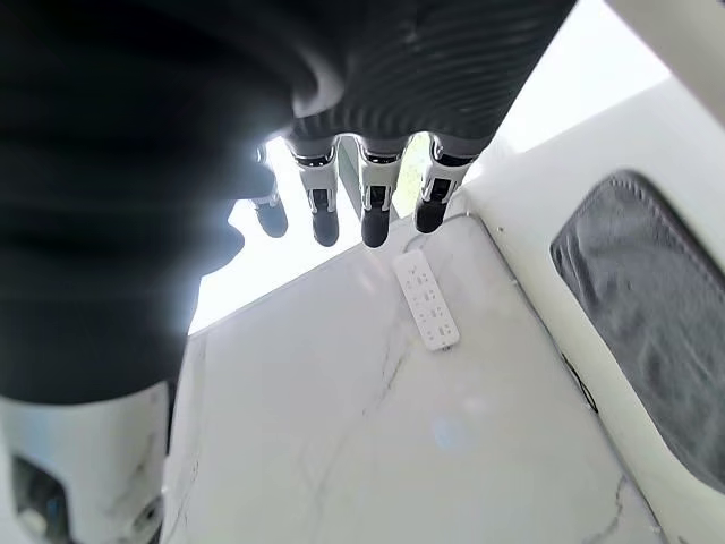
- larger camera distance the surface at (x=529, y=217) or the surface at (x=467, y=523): the surface at (x=467, y=523)
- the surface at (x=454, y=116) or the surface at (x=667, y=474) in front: the surface at (x=454, y=116)
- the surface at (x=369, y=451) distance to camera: 751 millimeters
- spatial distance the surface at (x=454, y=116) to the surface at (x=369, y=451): 767 millimeters
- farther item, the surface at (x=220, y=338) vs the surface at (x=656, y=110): the surface at (x=220, y=338)
